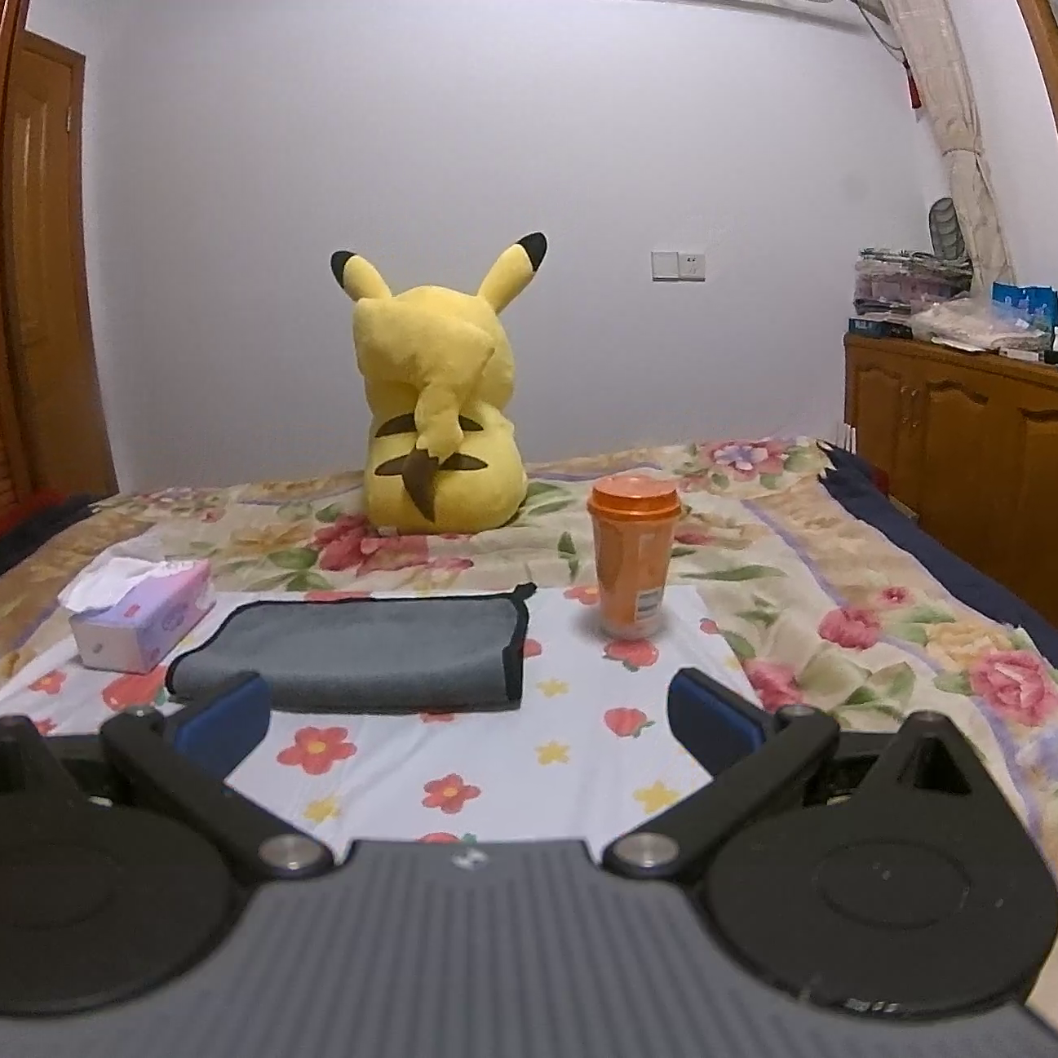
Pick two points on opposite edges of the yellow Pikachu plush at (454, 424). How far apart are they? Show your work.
True span ≈ 34.9 cm
Endpoints: (442, 288), (465, 532)
Span in the image = √((465 - 442)² + (532 - 288)²) = 245 px
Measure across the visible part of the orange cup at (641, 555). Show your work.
True span ≈ 6.4 cm
Endpoints: (595, 555), (670, 555)
Span in the image = 670 - 595 = 75 px
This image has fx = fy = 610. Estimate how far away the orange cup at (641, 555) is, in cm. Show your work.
Distance from the camera = focal length · true span / span in the image = 610 · 6.4 / 75 = 52.1 cm
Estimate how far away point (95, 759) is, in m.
0.075
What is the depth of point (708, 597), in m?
0.594
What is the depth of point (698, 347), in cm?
169.4
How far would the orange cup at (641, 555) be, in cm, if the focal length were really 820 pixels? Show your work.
Distance from the camera = focal length · true span / span in the image = 820 · 6.4 / 75 = 70.0 cm
